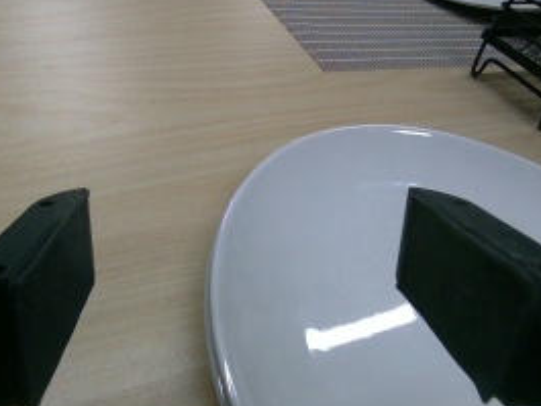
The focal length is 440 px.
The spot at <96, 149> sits 19.5 cm from the camera.
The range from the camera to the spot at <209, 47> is 28.1 cm.
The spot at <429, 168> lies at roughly 22.4 cm from the camera.
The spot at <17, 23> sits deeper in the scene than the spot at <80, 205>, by 16.4 cm.
